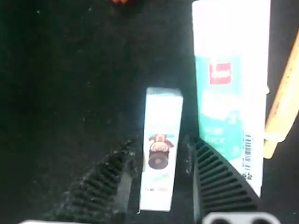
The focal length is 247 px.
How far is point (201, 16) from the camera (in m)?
0.10
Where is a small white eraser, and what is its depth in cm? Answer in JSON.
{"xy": [162, 118], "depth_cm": 11.2}
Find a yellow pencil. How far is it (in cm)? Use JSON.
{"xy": [298, 66], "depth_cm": 11.3}
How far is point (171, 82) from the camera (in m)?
0.12
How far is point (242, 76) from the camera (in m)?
0.11
